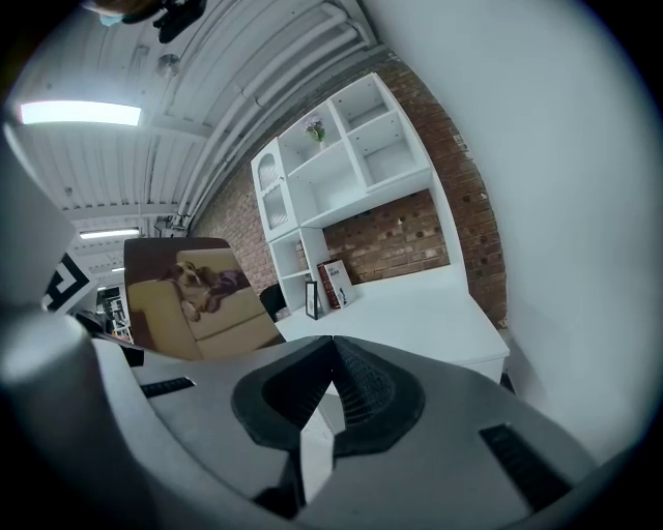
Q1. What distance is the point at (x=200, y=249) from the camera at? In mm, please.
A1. about 178 millimetres

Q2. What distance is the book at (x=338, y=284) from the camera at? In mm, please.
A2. about 906 millimetres

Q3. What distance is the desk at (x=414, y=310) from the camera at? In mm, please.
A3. about 565 millimetres

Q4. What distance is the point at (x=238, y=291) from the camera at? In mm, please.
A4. about 190 millimetres

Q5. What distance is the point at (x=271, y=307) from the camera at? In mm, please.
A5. about 950 millimetres

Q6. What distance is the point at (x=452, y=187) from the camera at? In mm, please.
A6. about 703 millimetres

